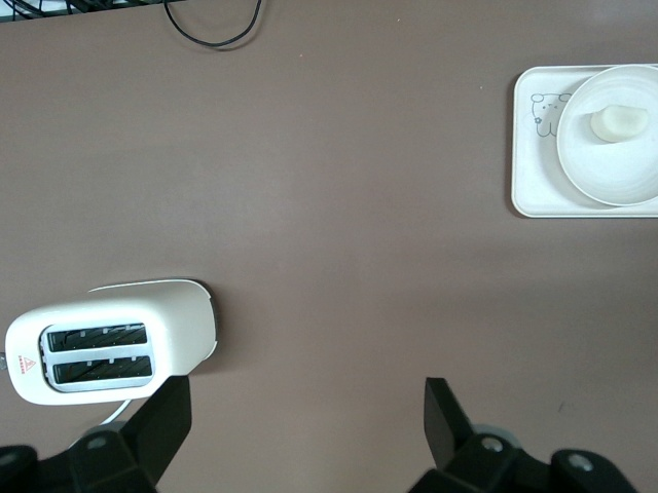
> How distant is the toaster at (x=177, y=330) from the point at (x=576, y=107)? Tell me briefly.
Estimated: 65.0 cm.
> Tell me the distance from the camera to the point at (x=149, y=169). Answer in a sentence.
The point at (x=149, y=169) sits about 62.4 cm away.
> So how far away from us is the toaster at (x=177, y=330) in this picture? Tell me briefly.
Around 50.3 cm.
